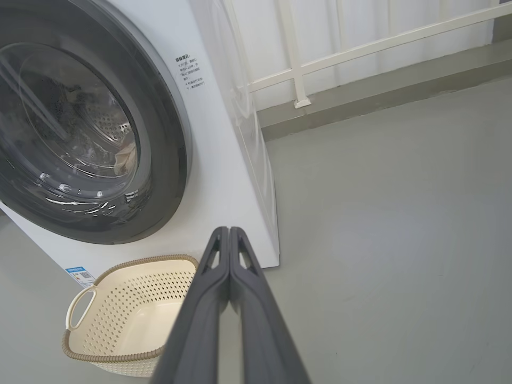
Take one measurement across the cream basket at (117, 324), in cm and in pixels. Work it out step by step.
Physical size ≈ 22.5 cm
Endpoints: (100, 367), (145, 258)
Apparent size = √((145 - 100)² + (367 - 258)²) = 118 px
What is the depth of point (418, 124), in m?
0.89
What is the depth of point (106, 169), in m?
0.59
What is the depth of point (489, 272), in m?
0.43
